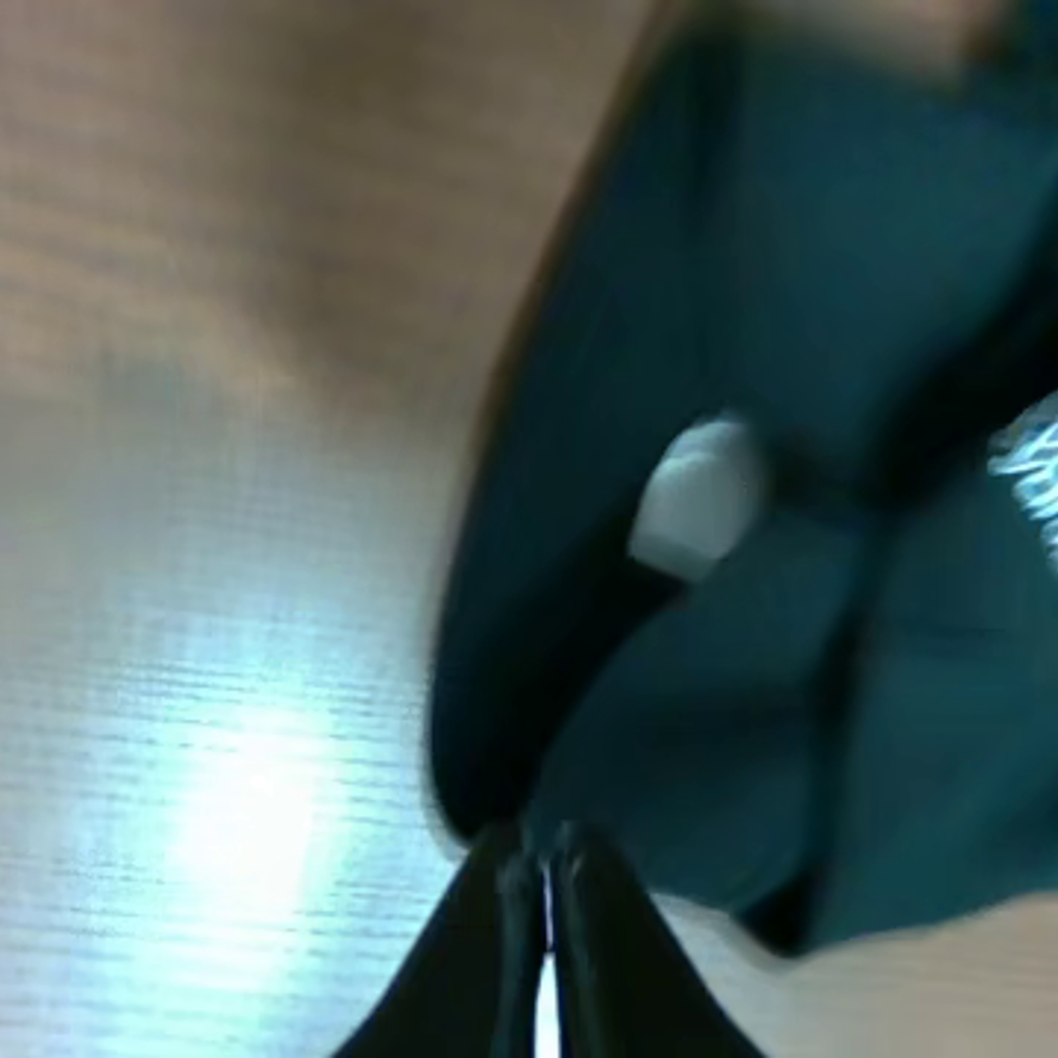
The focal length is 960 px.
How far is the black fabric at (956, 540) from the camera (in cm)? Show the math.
Physical size ~ 19.4 cm
Opposite edges: (956, 98), (956, 915)
Apparent size = 915 - 98 = 817 px
Distance from the camera = focal length * physical size / apparent size = 960 * 19.4 / 817 = 22.8 cm
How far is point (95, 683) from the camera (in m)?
0.20
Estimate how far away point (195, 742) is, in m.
0.21
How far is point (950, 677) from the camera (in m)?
0.23
